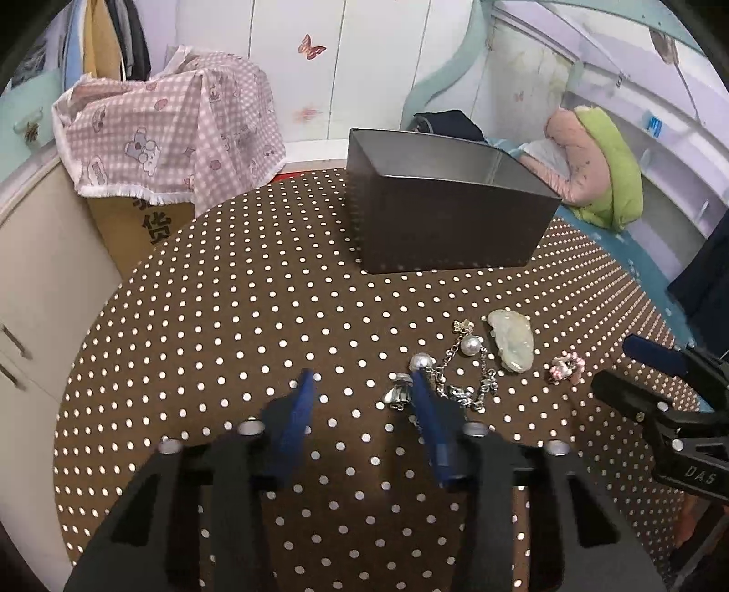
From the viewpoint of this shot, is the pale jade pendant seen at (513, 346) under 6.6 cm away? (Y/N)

N

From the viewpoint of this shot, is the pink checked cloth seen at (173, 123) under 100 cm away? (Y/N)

Y

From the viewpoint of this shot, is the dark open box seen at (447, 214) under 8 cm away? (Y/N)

N

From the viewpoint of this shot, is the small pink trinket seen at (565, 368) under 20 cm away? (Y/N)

Y

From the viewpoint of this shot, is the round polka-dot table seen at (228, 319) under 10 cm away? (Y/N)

N

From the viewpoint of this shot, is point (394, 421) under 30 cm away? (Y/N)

Y

